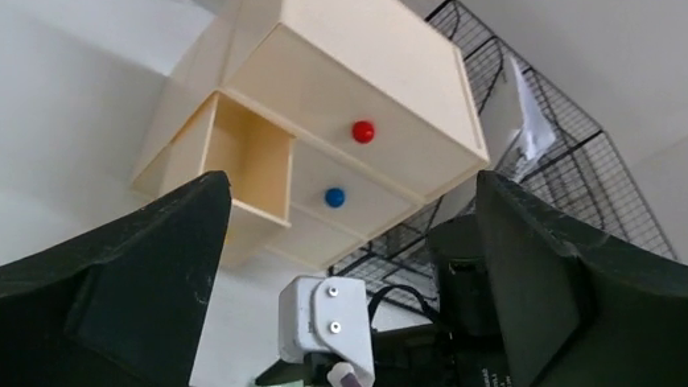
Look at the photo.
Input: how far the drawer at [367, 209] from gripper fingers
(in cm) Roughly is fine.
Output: I'd put it at 36 cm.
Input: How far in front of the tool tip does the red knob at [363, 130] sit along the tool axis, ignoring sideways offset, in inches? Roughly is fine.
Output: Estimated 7 in.
